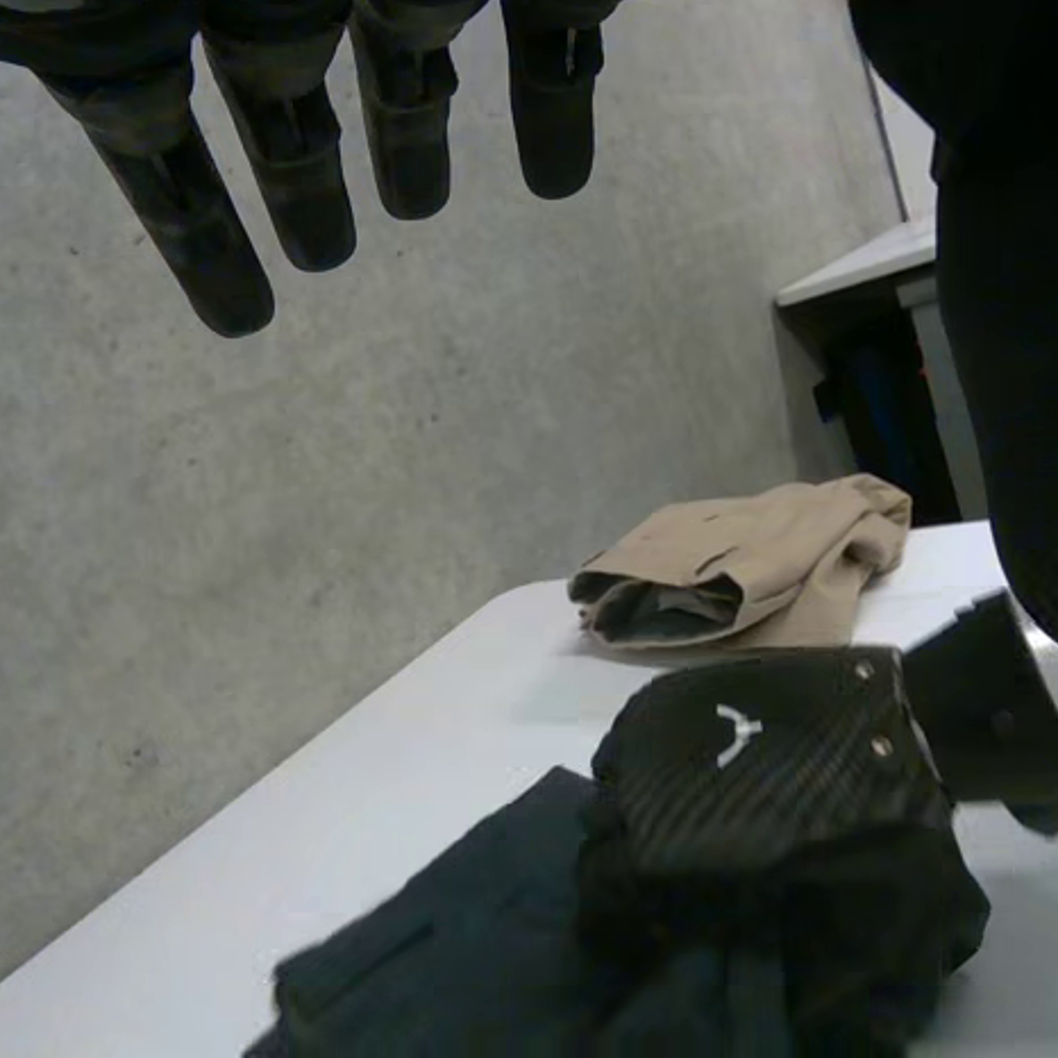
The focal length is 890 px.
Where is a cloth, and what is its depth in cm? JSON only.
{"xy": [773, 568], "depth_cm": 59.5}
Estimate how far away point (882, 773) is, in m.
0.258
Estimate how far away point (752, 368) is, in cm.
163.2
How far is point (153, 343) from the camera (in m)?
0.726
